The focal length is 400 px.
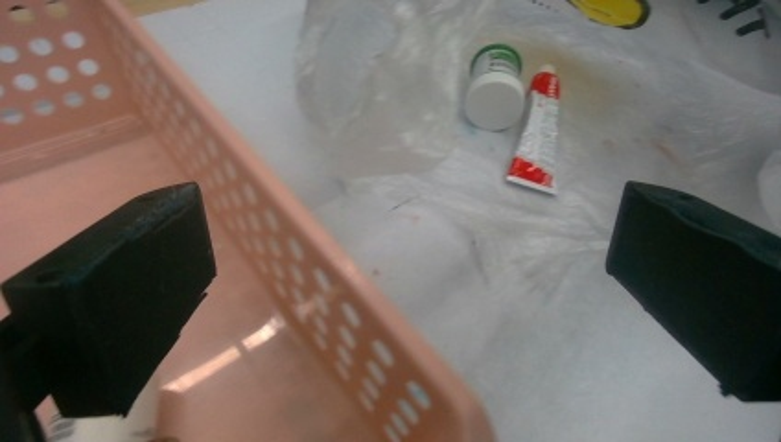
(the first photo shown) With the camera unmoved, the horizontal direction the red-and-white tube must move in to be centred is left.
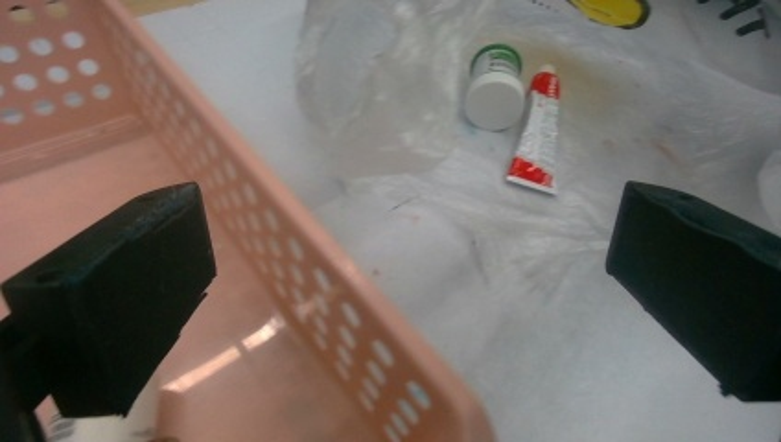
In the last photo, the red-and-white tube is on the right.
